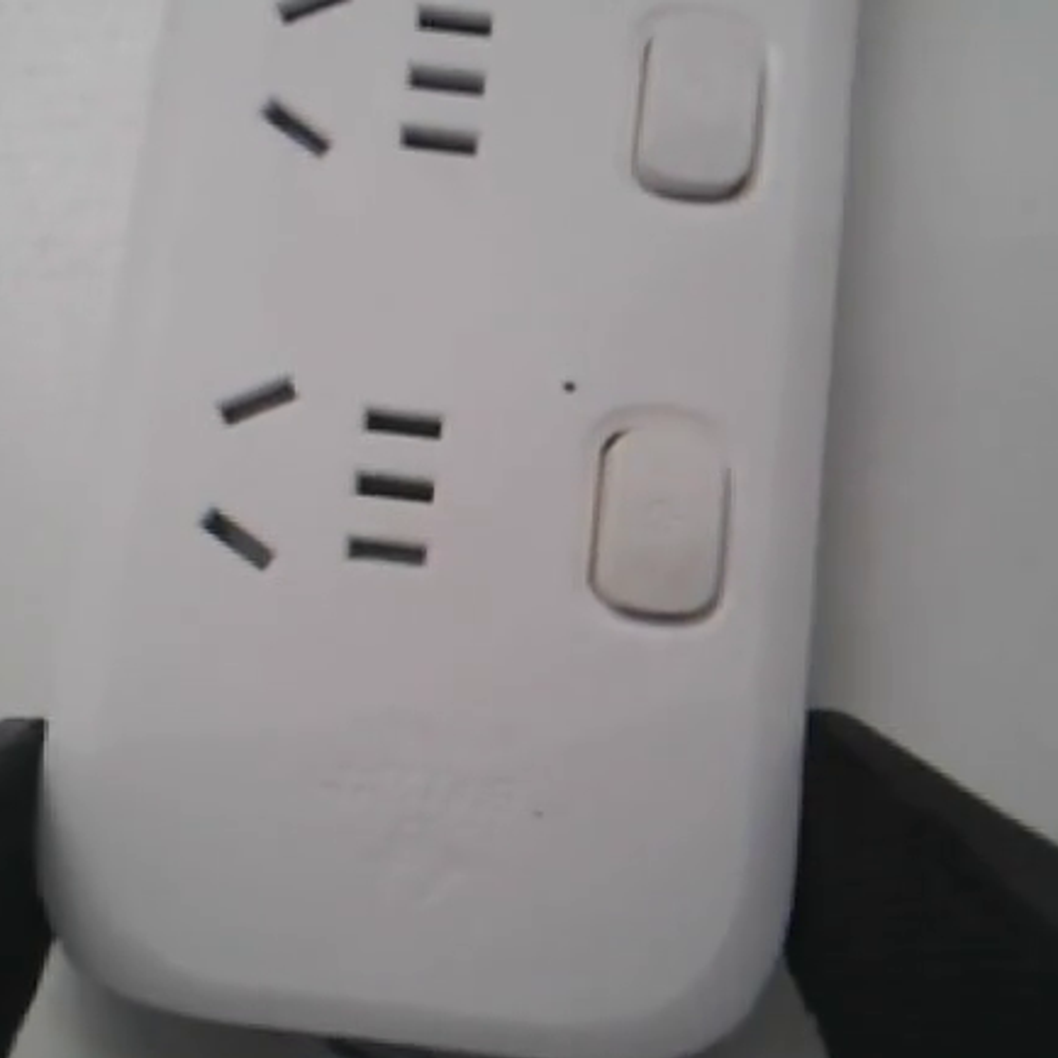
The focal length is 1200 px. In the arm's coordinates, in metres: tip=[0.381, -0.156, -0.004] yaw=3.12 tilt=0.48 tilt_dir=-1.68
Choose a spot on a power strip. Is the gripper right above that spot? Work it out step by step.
Power strip: pixel (427, 720)
Spot straight below the gripper: (426, 850)
Error right in the image ≈ 0.000 m
Error up in the image ≈ 0.013 m
Image right, in the arm's axes = (cos(yaw), sin(yaw)) = (cos(3.12), sin(3.12)) = (-1.000, 0.022)
Image up, in the arm's axes = (-sin(yaw), cos(yaw)) = (-0.022, -1.000)
Move = error right × image right + error up × image up = 0.000 × (-1.000, 0.022) + 0.013 × (-0.022, -1.000) = (0.000, -0.013) m
New position = tip + move = (0.381, -0.156) + (0.000, -0.013) = (0.381, -0.169) m
Distance to move = √(0.000² + (-0.013)²) = 0.013 m
Lined up (within 0.02 m)? 0.013 < 0.02, so yes
